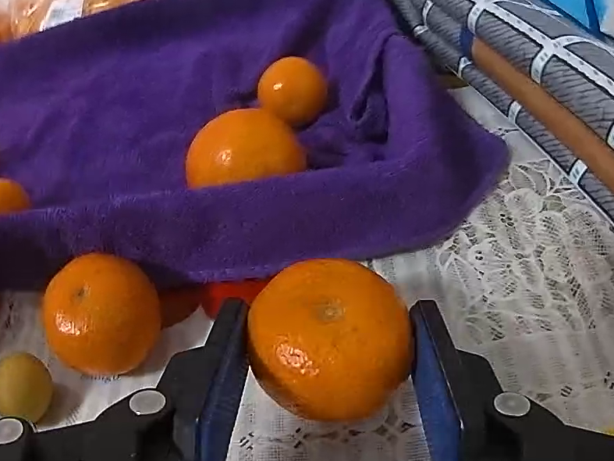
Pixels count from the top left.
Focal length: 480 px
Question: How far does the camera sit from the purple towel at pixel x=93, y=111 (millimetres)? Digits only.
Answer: 261

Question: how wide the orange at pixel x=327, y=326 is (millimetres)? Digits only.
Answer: 37

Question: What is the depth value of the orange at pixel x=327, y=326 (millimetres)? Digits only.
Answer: 101

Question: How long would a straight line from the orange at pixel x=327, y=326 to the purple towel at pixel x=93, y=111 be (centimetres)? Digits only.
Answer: 22.6

